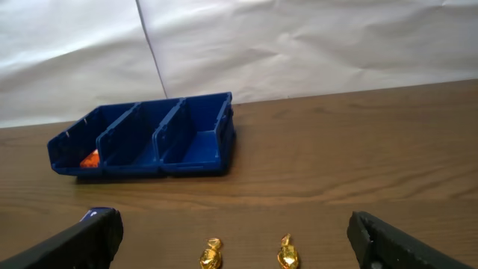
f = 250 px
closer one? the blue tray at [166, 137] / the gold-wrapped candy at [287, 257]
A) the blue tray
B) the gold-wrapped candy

B

